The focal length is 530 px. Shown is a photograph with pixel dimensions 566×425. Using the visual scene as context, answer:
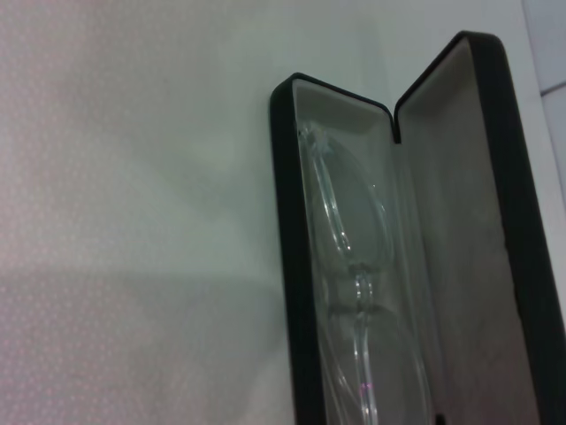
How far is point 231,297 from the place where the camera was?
0.640 feet

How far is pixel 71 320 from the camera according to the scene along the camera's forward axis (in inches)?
6.16

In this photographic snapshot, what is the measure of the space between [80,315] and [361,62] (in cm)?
19.2

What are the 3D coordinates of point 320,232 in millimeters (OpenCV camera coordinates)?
(13, 8, 221)

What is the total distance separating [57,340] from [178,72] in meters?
0.105

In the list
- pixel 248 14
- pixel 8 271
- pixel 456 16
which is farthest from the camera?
pixel 456 16

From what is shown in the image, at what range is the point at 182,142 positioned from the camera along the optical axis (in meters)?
0.197

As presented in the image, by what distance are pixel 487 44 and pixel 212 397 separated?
15.9cm

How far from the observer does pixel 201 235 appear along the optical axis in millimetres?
193

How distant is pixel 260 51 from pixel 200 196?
78mm

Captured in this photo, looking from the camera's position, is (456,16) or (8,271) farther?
(456,16)

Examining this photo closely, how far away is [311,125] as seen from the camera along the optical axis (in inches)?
9.10

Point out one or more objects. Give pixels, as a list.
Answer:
- clear glasses (350, 266)

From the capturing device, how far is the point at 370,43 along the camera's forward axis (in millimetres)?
291

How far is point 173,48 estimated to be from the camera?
0.673 feet

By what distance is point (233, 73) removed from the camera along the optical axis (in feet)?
0.727

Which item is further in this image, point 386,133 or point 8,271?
point 386,133

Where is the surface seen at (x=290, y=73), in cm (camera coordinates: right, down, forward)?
(0.1, -6.4, 24.4)
